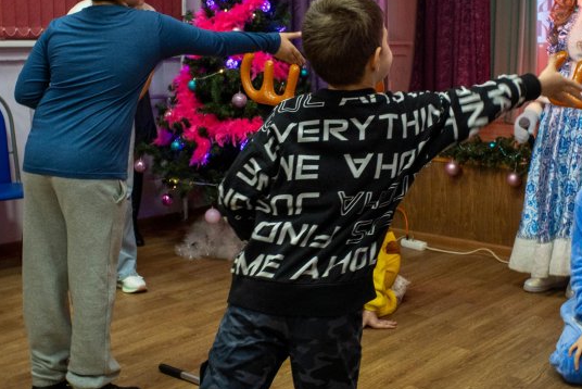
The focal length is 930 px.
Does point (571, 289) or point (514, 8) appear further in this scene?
point (514, 8)

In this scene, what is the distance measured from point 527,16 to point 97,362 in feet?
14.9

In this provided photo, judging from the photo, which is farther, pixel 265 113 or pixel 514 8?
pixel 514 8

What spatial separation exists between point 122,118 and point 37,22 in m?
2.55

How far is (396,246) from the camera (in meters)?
4.06

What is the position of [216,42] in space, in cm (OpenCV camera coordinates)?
(-22, -44, 268)

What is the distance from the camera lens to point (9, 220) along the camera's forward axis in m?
5.03

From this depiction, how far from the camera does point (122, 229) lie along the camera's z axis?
111 inches

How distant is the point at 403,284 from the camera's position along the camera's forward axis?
4213 mm

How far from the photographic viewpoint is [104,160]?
267 centimetres

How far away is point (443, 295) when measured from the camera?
435 centimetres

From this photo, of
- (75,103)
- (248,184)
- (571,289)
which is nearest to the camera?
(248,184)

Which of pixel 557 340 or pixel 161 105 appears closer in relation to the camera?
pixel 557 340

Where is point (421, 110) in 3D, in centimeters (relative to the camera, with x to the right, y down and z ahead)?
(26, -17, 185)

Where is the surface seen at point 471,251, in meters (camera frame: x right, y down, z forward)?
(1.01, 0.32, 5.17)

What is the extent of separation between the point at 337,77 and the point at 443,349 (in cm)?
202

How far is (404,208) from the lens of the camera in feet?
17.9

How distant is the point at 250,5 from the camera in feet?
16.6

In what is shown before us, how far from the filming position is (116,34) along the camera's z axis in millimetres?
2619

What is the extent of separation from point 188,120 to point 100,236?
239 cm

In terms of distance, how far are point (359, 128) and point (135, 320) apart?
2.40 m

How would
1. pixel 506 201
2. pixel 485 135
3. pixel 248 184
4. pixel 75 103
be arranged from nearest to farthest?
pixel 248 184 → pixel 75 103 → pixel 506 201 → pixel 485 135

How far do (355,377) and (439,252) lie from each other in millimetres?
3307
